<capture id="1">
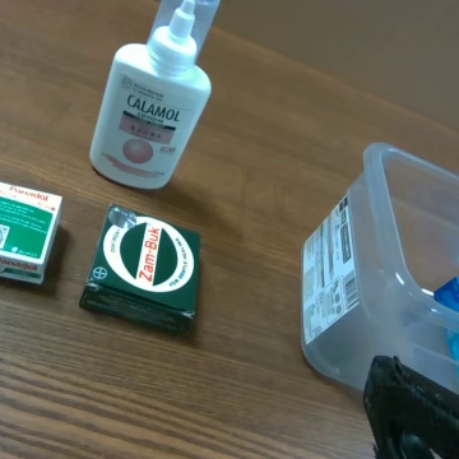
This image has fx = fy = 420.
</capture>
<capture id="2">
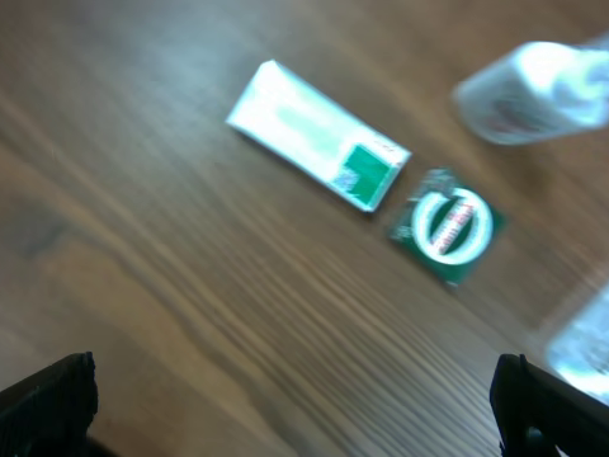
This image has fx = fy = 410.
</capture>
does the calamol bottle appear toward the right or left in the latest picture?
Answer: Right
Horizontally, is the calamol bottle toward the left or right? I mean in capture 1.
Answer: Left
